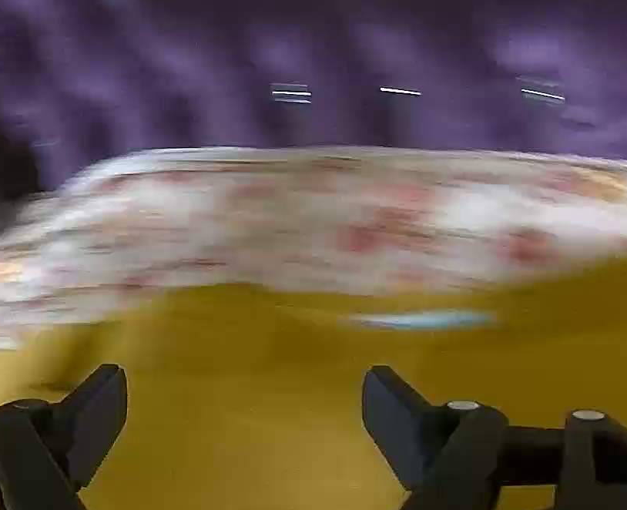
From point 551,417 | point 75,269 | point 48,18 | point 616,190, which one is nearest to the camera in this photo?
point 551,417

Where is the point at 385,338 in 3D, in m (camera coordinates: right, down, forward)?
(0.030, 0.034, 0.232)

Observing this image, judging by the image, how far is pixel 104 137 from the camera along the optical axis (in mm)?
502

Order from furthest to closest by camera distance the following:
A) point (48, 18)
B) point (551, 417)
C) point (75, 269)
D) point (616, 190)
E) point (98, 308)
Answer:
point (48, 18) > point (75, 269) > point (98, 308) > point (616, 190) > point (551, 417)

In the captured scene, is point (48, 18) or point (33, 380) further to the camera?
point (48, 18)

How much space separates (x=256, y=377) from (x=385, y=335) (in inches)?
2.20

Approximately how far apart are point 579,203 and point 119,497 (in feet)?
0.799

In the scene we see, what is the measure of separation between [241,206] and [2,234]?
26.2 centimetres

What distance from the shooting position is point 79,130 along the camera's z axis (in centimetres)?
50.6

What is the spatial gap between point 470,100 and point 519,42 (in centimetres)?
4.9

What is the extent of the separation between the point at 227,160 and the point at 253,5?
0.115m

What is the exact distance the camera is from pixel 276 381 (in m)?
0.228

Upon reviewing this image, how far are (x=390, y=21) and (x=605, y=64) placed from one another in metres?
0.132

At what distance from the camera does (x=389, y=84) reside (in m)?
0.348

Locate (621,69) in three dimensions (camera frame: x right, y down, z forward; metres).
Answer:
(0.158, -0.091, 0.248)

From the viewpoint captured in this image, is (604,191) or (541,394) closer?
(541,394)

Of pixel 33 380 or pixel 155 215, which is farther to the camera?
pixel 155 215

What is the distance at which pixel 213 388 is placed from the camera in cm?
23.4

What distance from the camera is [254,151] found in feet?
1.328

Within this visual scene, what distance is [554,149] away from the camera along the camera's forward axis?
29.6 centimetres

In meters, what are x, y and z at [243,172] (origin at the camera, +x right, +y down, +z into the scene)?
(-0.046, -0.055, 0.372)

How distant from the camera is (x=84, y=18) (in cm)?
44.1

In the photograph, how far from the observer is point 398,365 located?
0.717 feet
